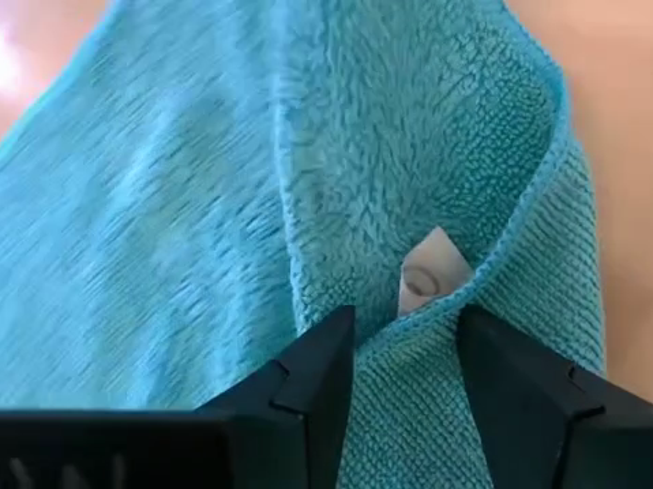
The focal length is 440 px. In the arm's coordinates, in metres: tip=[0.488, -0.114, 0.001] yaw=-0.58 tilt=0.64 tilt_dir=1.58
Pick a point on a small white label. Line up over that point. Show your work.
Small white label: at (428, 266)
Spot straight below the gripper: (411, 326)
Gap right in the image ≈ 0.004 m
Gap up in the image ≈ 0.016 m
Image right, in the arm's axes = (cos(yaw), sin(yaw)) = (cos(-0.58), sin(-0.58)) = (0.836, -0.548)
Image up, in the arm's axes = (-sin(yaw), cos(yaw)) = (0.548, 0.836)
Move = gap right × image right + gap up × image up = 0.004 × (0.836, -0.548) + 0.016 × (0.548, 0.836) = (0.012, 0.011) m
New position = tip + move = (0.488, -0.114) + (0.012, 0.011) = (0.500, -0.103) m
Distance to move = √(0.012² + 0.011²) = 0.016 m
Lined up to begin with (within 0.02 m)? 0.016 < 0.02, so yes
